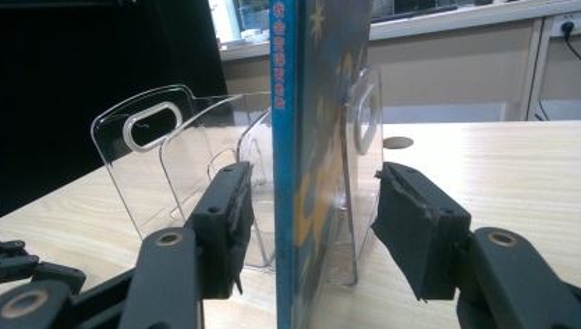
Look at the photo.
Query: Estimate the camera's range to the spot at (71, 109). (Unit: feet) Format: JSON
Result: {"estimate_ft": 4.0}
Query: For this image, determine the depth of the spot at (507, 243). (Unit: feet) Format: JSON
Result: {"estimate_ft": 0.2}
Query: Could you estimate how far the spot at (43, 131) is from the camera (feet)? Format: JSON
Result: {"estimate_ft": 3.7}
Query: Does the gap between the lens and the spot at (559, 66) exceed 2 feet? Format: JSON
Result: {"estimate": true}
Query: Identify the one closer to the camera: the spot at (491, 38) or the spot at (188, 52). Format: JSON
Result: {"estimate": "spot at (491, 38)"}
